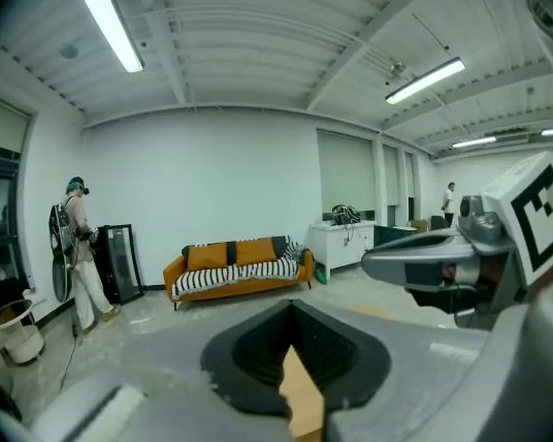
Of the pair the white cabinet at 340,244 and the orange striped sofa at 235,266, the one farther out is the white cabinet.
